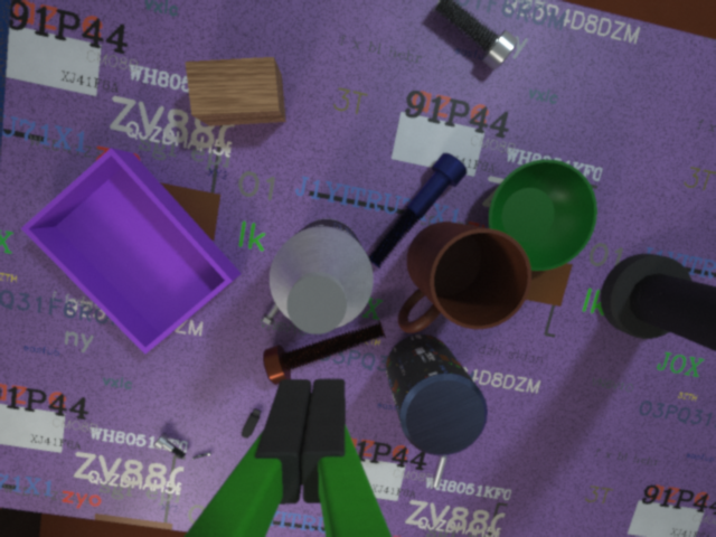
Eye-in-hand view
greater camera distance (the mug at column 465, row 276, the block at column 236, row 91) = The mug
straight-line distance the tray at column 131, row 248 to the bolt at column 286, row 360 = 19 cm
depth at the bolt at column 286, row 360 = 41 cm
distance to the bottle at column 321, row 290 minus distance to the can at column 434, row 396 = -13 cm
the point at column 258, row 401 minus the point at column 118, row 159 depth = 8 cm
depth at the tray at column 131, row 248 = 41 cm
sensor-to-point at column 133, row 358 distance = 43 cm
